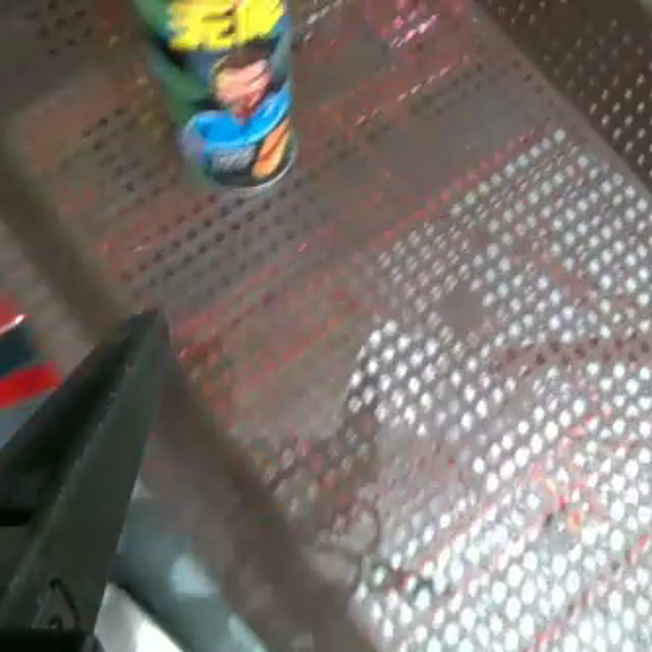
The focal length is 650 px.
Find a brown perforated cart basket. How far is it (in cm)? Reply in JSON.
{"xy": [423, 474], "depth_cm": 34.1}
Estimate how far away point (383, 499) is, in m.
0.337
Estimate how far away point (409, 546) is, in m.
0.332
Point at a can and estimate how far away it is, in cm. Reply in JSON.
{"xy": [222, 40], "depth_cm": 25.3}
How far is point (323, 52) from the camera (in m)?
0.395
